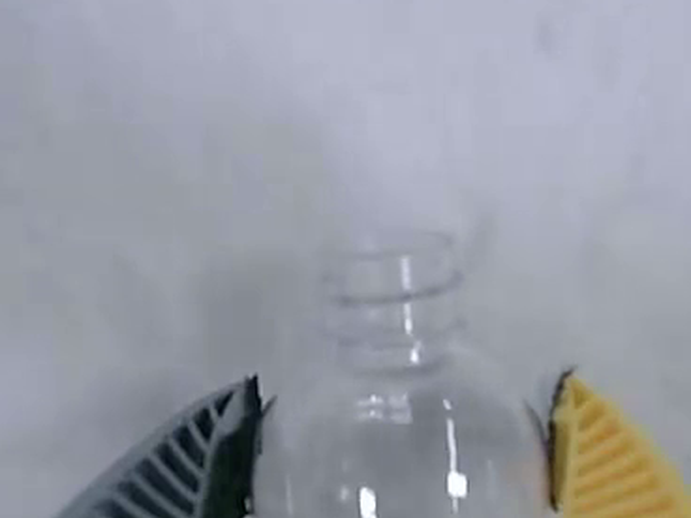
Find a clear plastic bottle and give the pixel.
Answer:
[391,502]

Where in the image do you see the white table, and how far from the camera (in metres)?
(32,51), 0.135 metres

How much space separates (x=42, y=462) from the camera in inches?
5.59

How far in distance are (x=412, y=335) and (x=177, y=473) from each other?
43 millimetres

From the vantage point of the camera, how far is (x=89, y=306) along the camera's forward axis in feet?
0.46

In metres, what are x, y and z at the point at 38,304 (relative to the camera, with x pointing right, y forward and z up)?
(-0.050, 0.139, -0.008)

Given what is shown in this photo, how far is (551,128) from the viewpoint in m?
0.13

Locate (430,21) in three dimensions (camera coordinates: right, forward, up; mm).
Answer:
(13, 131, 37)

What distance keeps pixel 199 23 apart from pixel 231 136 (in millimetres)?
18

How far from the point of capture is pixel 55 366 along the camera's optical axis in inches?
5.52

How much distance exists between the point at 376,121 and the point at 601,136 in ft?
0.12

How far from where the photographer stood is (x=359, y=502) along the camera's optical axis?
13.7 centimetres

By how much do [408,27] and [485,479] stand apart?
0.238 feet

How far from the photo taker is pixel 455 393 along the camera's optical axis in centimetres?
13.8

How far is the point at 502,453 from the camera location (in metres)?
0.14

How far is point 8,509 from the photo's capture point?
5.63 inches
